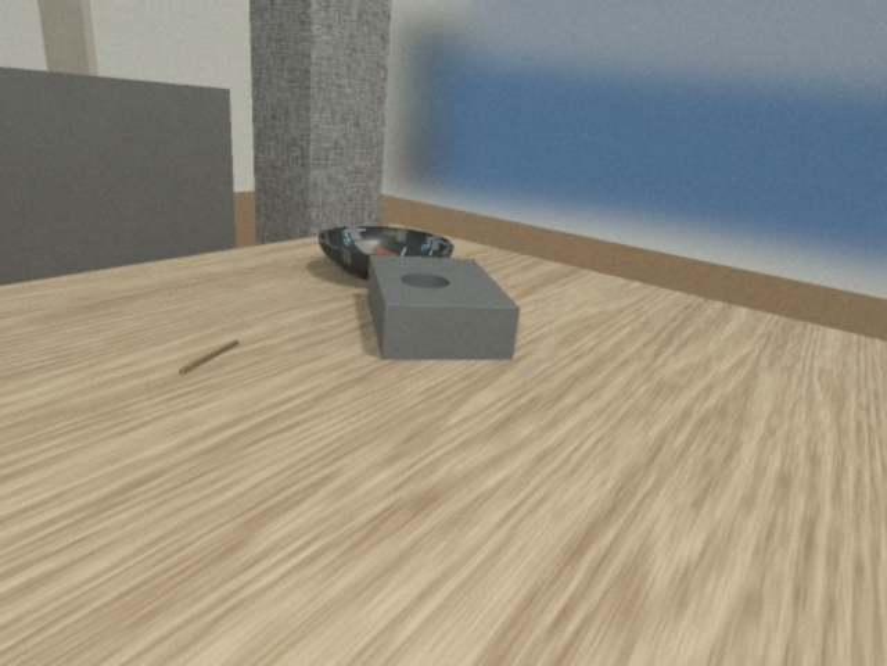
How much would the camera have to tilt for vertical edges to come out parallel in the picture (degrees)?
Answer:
21
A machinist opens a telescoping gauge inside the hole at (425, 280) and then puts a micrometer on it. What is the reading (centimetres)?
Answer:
3
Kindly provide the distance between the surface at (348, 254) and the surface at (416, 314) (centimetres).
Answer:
12
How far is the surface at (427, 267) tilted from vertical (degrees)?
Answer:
89
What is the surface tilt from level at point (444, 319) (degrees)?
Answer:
90
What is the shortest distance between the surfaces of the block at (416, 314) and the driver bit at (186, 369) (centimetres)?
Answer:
7
